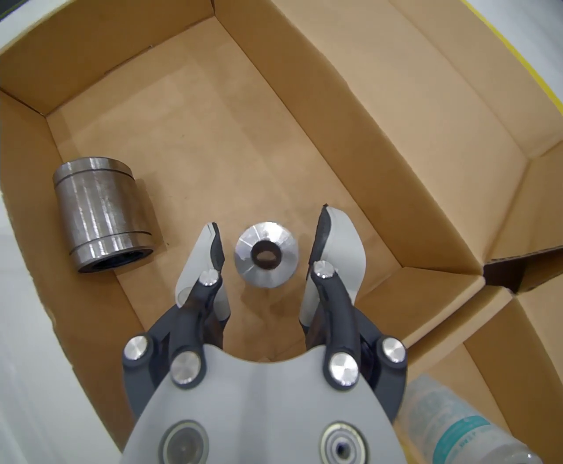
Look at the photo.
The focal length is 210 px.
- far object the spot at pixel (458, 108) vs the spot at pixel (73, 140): spot at pixel (73, 140)
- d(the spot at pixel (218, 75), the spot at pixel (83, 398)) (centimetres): 25.8
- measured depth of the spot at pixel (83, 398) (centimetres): 10.1
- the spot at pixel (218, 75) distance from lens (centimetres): 19.5
